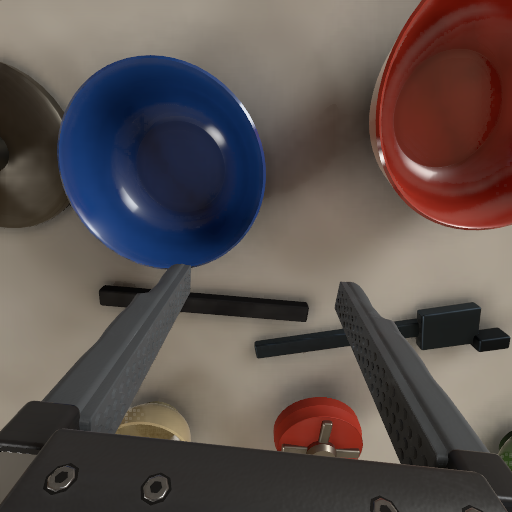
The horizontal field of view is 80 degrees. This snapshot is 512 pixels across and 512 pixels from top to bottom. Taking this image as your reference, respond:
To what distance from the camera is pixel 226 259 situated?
0.227m

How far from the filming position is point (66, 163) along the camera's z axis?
6.22 inches

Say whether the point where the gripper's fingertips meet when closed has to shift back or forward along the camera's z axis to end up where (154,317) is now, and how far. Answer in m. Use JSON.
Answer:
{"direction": "back", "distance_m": 0.054}

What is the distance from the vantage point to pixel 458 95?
183 mm

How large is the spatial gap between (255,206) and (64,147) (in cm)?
10.2

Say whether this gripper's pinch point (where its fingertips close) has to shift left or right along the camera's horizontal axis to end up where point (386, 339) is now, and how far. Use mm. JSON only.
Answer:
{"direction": "right", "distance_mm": 44}

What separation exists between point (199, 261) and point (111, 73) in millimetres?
102

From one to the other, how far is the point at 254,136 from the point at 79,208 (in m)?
0.103

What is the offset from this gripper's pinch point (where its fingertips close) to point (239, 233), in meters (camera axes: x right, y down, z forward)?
(-0.014, -0.030, 0.004)

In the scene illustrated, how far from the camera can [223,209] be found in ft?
0.658

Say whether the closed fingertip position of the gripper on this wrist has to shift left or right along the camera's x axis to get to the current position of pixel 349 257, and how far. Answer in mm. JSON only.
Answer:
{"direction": "right", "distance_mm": 66}

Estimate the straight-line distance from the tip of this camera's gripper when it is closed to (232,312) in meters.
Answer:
0.074

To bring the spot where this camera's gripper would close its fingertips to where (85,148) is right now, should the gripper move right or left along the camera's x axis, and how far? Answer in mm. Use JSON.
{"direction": "left", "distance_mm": 99}

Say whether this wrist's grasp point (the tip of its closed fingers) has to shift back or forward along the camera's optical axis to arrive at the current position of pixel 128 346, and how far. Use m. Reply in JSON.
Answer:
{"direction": "back", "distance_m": 0.071}

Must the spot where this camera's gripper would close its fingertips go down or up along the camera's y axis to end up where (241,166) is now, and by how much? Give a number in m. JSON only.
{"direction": "up", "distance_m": 0.073}

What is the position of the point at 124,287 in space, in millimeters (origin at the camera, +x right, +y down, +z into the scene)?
(-101, 24, 232)

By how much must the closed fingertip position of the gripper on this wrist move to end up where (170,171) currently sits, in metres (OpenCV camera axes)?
(-0.060, -0.072, 0.030)

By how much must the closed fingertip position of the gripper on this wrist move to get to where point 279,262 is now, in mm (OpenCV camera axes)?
(13, -12, 61)

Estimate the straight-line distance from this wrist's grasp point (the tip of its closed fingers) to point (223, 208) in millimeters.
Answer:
64

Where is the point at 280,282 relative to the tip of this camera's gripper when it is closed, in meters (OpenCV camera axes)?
(0.015, 0.004, 0.067)
